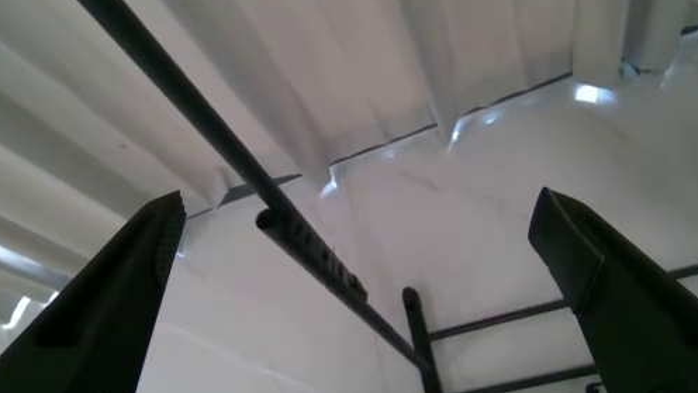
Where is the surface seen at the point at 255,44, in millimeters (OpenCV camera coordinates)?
(-196, -318, 960)

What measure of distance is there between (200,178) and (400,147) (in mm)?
595

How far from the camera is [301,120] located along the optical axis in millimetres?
1175

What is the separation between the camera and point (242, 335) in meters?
1.183

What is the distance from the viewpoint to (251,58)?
983mm

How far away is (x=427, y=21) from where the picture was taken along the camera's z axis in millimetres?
1000

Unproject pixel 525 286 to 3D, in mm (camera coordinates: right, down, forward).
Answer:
(390, 200, 1028)

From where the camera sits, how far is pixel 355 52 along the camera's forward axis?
1043mm

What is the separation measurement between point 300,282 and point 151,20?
27.93 inches

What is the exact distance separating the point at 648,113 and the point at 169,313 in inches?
53.34

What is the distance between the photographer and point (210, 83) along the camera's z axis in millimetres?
1006

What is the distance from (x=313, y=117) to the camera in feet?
3.941

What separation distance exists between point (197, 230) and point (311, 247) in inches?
40.24

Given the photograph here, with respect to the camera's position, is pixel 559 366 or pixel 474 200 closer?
pixel 559 366

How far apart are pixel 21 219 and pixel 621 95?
157.3 centimetres

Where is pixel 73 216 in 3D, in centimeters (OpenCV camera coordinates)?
(-75.1, 5.3, 120.0)

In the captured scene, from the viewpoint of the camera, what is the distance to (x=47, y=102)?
0.973 meters

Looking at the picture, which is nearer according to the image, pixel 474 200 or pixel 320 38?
pixel 320 38

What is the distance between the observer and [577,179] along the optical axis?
1114mm

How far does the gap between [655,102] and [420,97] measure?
1.832ft

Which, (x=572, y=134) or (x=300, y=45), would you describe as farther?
(x=572, y=134)
